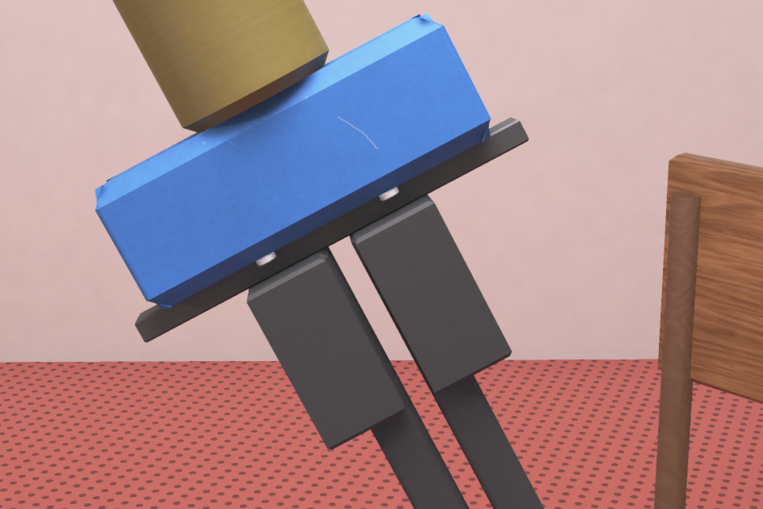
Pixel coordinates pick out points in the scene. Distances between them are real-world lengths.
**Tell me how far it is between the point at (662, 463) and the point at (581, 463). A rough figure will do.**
1.3 m.

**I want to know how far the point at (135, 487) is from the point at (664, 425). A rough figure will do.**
1.4 m.

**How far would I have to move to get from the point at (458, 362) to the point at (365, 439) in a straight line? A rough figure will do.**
2.3 m.

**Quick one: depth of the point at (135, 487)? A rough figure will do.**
2.5 m.

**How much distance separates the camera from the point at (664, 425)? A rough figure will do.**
1.3 m.

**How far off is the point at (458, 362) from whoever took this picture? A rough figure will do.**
0.3 m.

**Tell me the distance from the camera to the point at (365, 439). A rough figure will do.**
2.7 m.

